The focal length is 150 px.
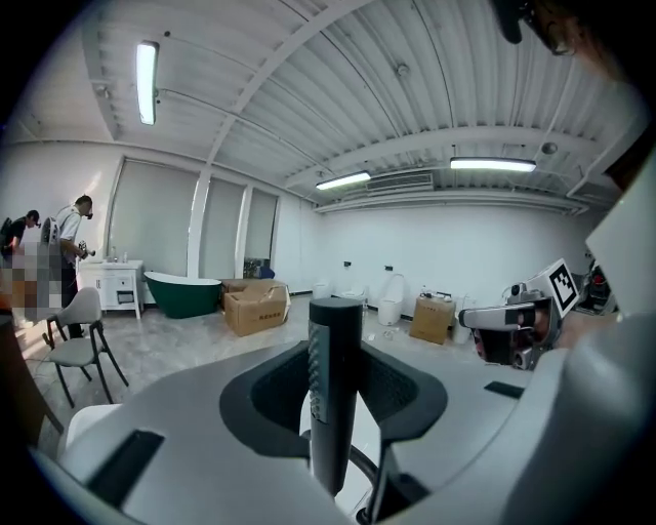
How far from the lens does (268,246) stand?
3719mm

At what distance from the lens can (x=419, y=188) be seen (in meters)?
2.54

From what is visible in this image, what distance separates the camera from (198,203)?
2.30 meters

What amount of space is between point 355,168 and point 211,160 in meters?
2.75

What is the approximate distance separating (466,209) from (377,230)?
6.715ft

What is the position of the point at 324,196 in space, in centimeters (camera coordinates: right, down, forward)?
(-22.9, -196.0, 426.7)

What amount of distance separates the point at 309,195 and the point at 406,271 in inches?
124.94

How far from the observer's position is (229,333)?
1.80 metres

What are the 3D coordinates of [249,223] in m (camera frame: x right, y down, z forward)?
(-1.907, -0.947, 3.270)

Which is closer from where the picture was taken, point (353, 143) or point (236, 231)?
point (353, 143)

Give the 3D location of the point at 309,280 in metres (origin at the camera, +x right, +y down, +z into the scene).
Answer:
(-0.704, 0.499, 4.635)

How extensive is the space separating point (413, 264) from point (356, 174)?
7.171 ft

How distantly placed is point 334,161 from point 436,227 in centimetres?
242.6

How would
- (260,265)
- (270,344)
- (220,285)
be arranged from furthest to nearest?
(260,265) > (220,285) > (270,344)

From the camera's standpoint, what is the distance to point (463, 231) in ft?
8.28

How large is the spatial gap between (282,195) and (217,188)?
61.65 inches

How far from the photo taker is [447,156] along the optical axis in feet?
6.03

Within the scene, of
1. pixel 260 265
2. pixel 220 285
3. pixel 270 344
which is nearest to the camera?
pixel 270 344

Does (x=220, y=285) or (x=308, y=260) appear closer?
(x=220, y=285)

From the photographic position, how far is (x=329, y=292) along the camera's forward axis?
410.7 cm

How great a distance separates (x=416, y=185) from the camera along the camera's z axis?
98.35 inches

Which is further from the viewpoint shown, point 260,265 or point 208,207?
point 260,265

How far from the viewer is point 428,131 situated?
1454mm
